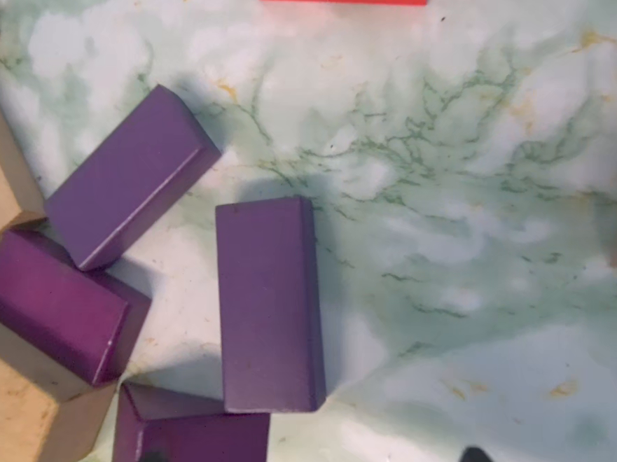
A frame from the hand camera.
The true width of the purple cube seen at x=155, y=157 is three centimetres.
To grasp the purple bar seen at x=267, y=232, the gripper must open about three centimetres.
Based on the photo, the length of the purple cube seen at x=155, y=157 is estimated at six centimetres.
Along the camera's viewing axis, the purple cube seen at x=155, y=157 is sixteen centimetres out.
